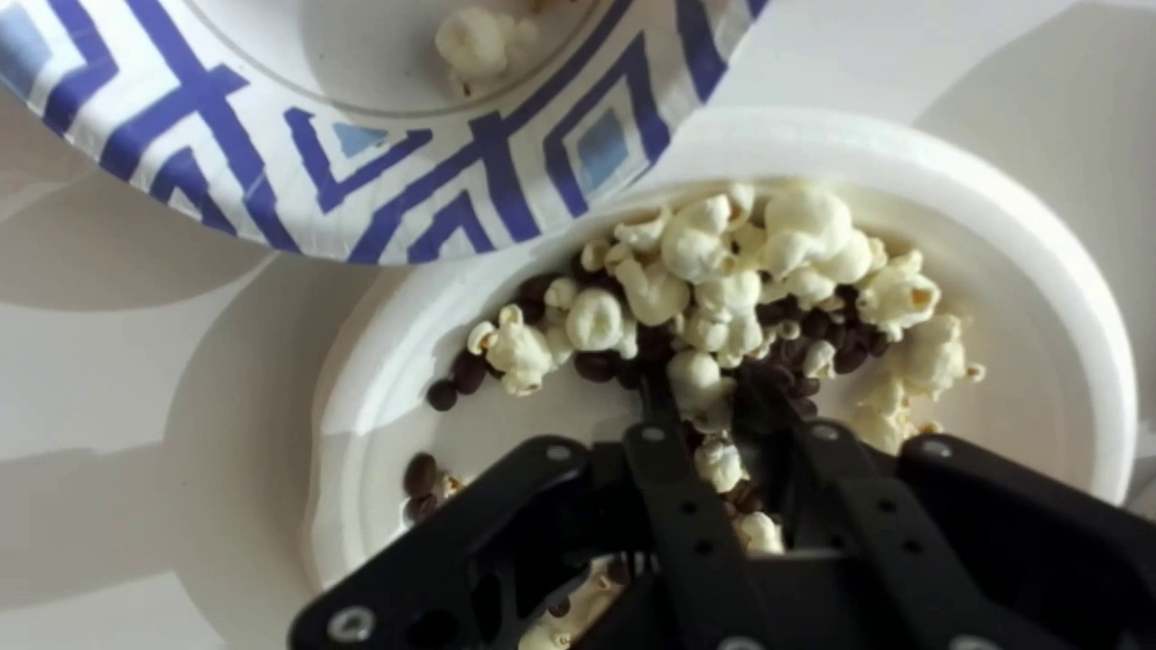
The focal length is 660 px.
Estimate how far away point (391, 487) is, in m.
0.18
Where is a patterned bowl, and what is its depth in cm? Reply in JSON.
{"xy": [497, 184], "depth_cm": 12.6}
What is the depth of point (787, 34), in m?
0.15
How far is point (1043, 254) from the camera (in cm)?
14.6
